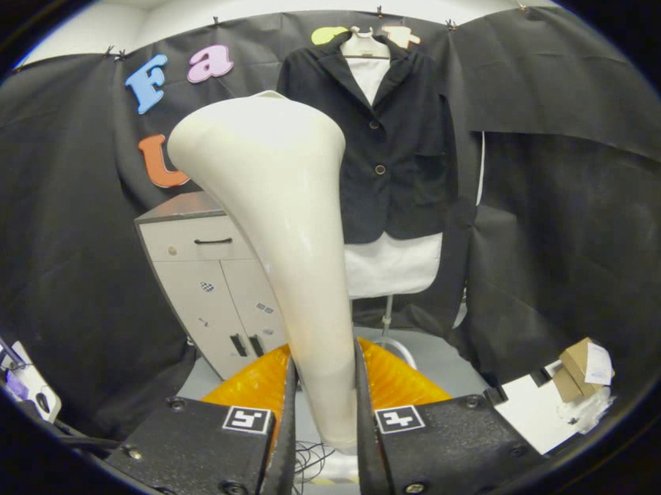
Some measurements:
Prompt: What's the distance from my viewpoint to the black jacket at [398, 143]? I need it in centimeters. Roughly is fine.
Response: Estimated at 54 centimeters.

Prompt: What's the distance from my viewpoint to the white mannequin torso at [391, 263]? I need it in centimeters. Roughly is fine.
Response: Estimated at 63 centimeters.

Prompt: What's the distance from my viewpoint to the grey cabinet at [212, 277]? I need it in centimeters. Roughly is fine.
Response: Estimated at 68 centimeters.

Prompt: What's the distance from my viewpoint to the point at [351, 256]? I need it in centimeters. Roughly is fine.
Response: Estimated at 61 centimeters.

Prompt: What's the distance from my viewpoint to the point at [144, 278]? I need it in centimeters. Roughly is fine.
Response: Estimated at 97 centimeters.

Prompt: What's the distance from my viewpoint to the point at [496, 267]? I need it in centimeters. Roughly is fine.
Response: Estimated at 103 centimeters.

